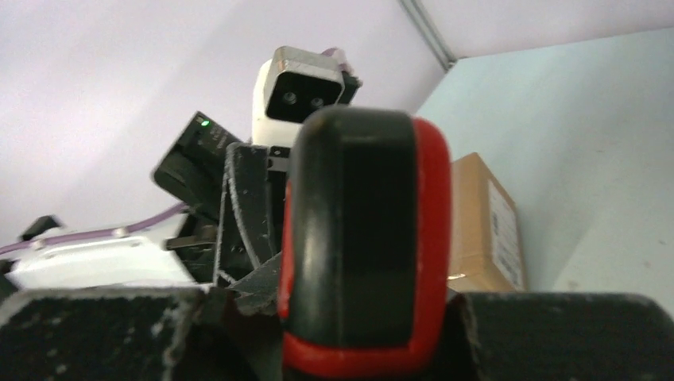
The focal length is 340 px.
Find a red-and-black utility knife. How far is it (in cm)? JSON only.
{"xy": [368, 221], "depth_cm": 4.8}
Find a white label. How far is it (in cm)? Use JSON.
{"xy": [504, 220], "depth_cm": 42.5}
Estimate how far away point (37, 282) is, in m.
0.342
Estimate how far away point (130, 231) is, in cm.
34.0
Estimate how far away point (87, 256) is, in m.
0.331
